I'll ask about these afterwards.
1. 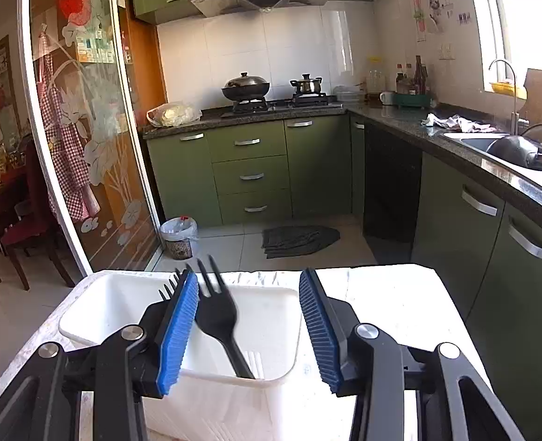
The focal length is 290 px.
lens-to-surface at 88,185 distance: 4 feet
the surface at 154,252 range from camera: 6 feet
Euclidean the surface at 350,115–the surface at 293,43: 3 feet
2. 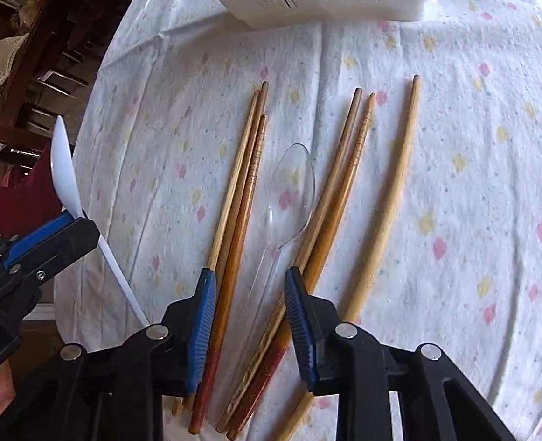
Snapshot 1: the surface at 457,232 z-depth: 2 feet
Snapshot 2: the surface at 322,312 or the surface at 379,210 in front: the surface at 322,312
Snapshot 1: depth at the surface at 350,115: 5 feet
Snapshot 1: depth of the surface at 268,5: 5 feet
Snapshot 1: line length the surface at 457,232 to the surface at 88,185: 5 feet
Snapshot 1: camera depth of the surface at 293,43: 6 feet
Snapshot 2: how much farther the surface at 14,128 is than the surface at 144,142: 3 feet
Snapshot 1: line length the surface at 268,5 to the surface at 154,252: 6 feet
